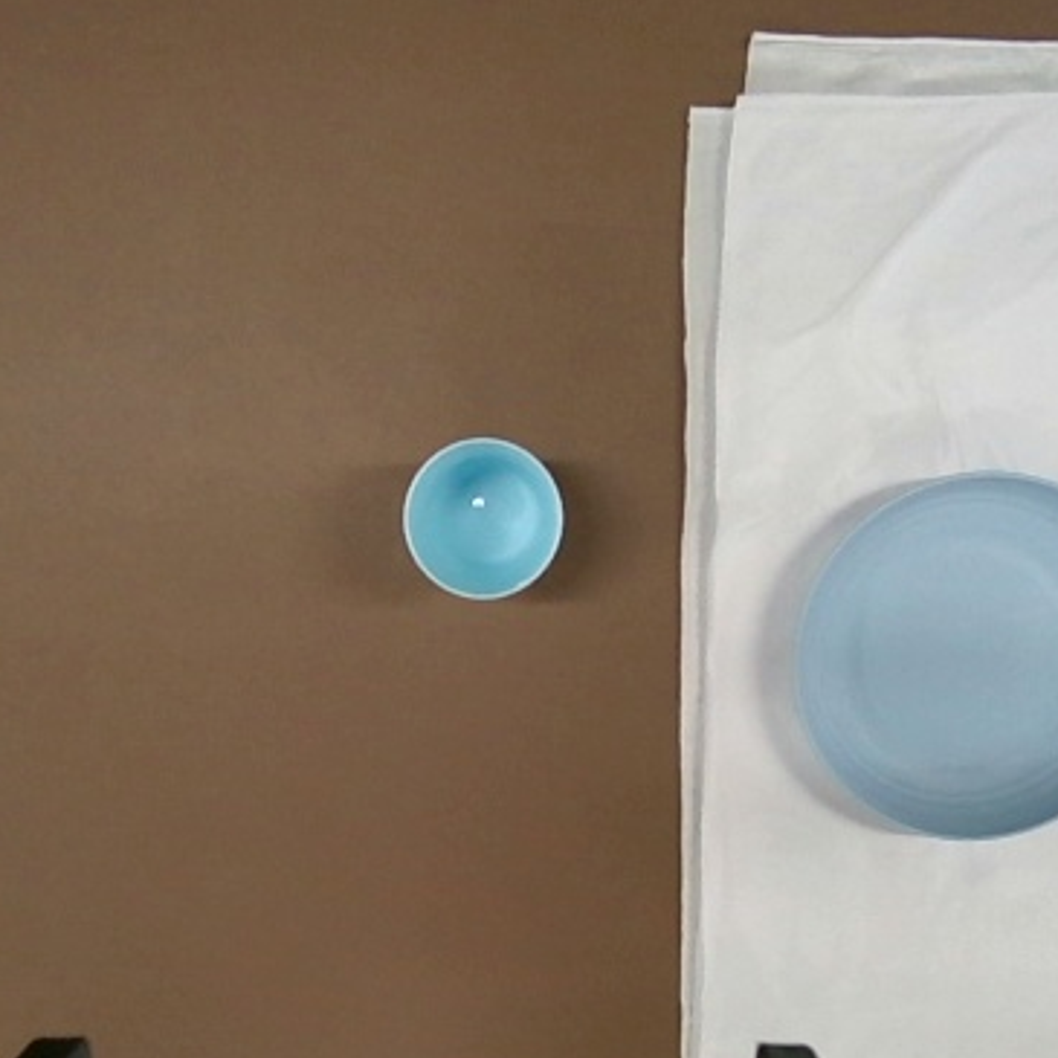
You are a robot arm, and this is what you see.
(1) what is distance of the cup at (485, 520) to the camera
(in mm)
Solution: Approximately 612 millimeters.
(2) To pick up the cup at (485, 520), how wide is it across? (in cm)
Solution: Around 8.3 centimeters across.
